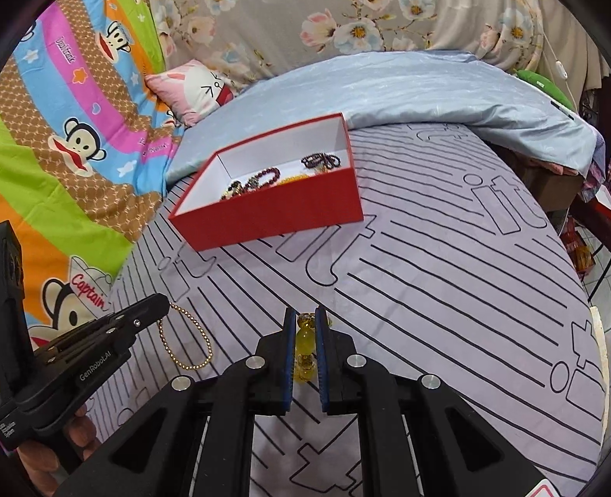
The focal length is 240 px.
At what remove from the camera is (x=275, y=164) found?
0.397m

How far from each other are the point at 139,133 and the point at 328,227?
2.479 feet

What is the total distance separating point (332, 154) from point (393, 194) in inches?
5.89

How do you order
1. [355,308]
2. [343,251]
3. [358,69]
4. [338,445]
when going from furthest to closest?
1. [358,69]
2. [343,251]
3. [355,308]
4. [338,445]

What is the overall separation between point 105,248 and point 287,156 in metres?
0.406

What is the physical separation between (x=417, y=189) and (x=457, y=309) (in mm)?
151

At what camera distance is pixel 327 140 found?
359 millimetres

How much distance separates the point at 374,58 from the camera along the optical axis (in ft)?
2.500

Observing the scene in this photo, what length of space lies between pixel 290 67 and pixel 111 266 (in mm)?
1121

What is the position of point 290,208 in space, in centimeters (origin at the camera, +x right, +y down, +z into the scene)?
(-1.5, -4.1, 24.2)

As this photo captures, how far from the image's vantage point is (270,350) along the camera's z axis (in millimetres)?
85

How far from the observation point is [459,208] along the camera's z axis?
21.7cm

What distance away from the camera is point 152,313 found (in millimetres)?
148

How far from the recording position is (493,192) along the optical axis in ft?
0.695

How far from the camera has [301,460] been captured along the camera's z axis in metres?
0.120

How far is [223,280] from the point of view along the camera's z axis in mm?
257

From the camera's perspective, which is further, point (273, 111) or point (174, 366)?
point (273, 111)

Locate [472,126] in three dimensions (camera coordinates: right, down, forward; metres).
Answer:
(0.328, -0.245, 0.346)

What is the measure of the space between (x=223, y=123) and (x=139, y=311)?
26.37 inches

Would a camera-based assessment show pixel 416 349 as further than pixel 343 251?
No

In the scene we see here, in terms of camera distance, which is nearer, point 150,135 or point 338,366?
point 338,366

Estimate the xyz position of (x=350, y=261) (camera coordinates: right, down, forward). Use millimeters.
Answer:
(42, 12, 221)

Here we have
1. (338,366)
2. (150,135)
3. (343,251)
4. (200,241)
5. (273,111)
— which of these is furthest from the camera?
(150,135)
